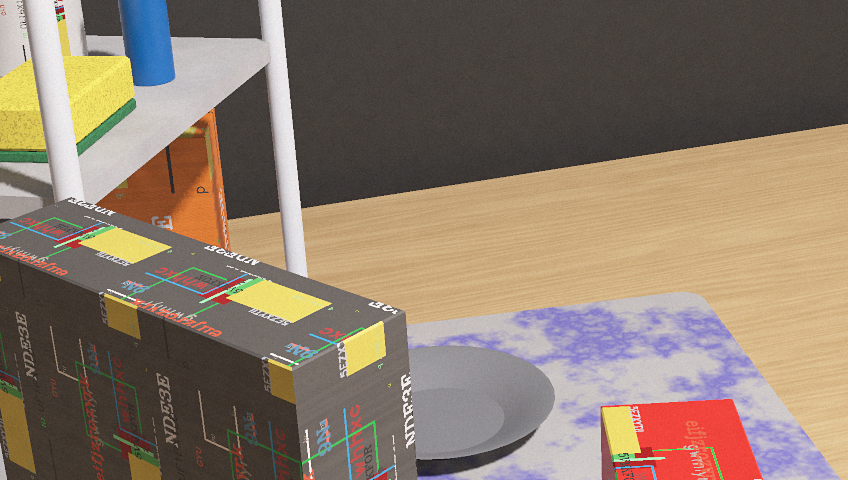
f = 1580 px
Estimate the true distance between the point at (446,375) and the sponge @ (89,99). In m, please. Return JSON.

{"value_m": 0.38}

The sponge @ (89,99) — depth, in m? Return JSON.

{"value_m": 0.83}

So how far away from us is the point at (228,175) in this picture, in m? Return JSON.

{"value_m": 1.46}

